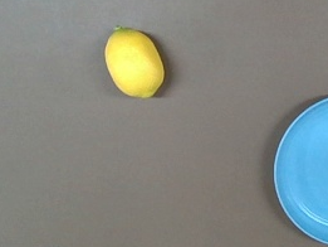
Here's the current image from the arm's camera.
Q1. Say the depth of the lemon seen at (x=135, y=63). Answer in a sentence.
A1. The lemon seen at (x=135, y=63) has a depth from the camera of 22.7 inches.

Q2. How far back from the lens is the spot at pixel (x=38, y=37)? Answer in a sentence.
A2. The spot at pixel (x=38, y=37) has a depth from the camera of 25.3 inches.

Q3. How far does the spot at pixel (x=140, y=236) lie from the point of view of this shot? Answer in a sentence.
A3. Seen from the camera, the spot at pixel (x=140, y=236) lies at a depth of 26.2 inches.

